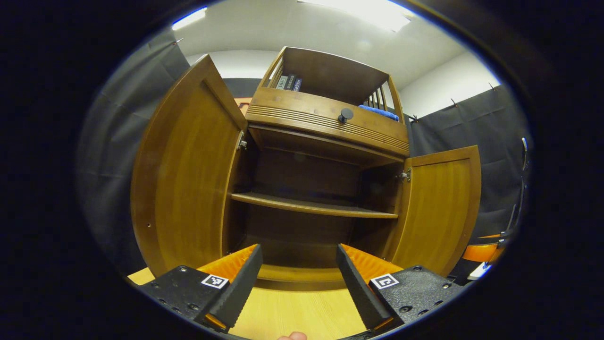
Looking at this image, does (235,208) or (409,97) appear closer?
(235,208)

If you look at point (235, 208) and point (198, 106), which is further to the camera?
point (235, 208)

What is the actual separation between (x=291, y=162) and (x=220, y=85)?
0.536 meters

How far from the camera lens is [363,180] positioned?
70.9cm

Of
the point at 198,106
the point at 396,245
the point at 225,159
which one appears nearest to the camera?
the point at 198,106

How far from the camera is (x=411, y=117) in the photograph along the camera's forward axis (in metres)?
1.000

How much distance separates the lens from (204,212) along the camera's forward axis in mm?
229

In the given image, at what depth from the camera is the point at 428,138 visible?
0.860 meters

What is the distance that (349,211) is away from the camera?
0.436 m

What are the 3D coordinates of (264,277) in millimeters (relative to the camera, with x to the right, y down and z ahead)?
(-126, 408, 388)

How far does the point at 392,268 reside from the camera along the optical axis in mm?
73

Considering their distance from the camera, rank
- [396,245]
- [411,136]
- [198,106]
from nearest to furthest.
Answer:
[198,106] < [396,245] < [411,136]

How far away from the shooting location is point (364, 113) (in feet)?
1.361

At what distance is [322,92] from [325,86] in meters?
0.062

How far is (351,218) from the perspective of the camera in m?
0.713

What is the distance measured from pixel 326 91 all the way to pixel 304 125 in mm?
610

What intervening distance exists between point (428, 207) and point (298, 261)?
56.9 centimetres

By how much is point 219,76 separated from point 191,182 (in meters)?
0.192

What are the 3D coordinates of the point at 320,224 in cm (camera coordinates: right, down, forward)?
(9.9, 29.1, 71.0)

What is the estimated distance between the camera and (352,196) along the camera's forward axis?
2.377 feet

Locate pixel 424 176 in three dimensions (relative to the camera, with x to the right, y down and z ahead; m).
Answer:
(0.354, 0.013, 0.327)

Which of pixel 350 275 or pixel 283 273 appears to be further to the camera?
pixel 283 273
